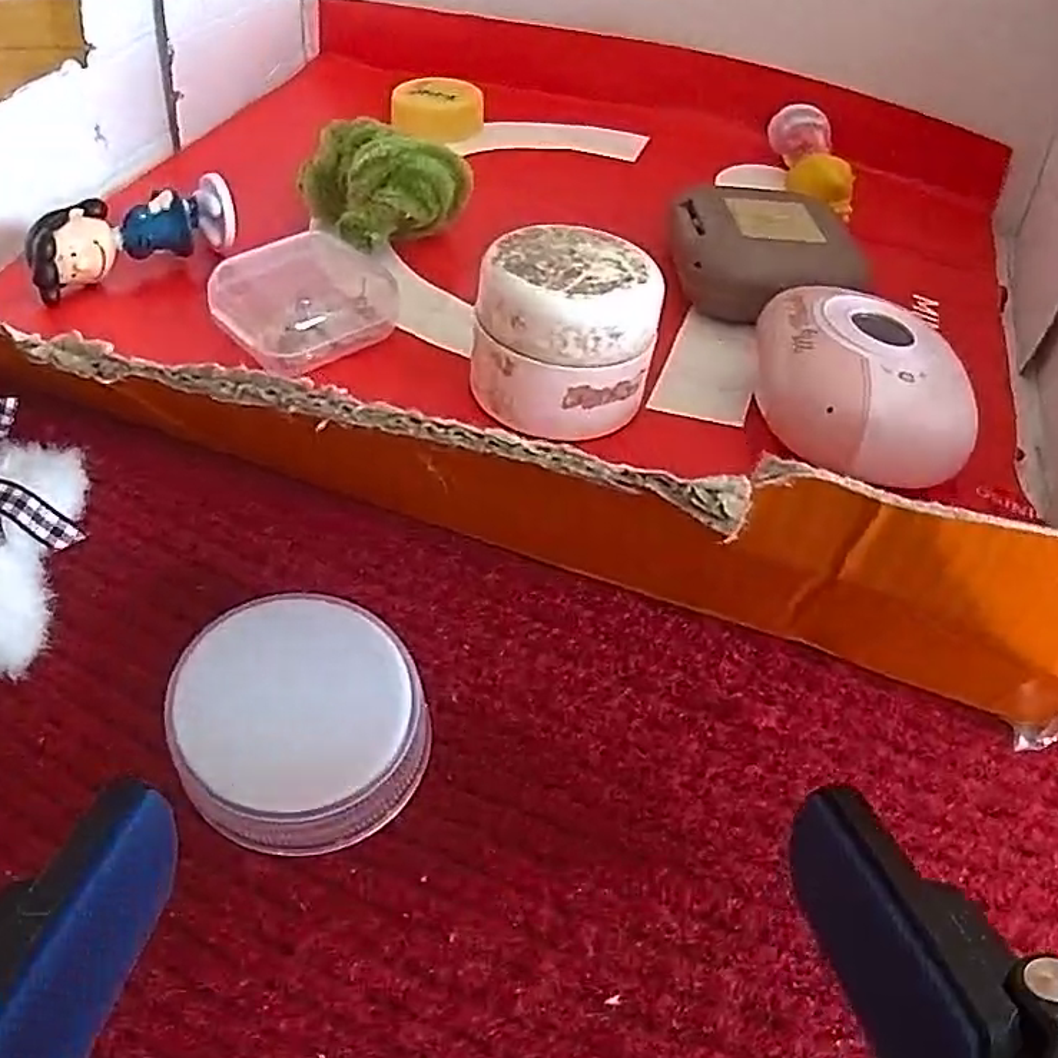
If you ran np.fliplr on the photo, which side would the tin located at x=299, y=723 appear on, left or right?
right

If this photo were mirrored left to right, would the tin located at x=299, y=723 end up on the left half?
no

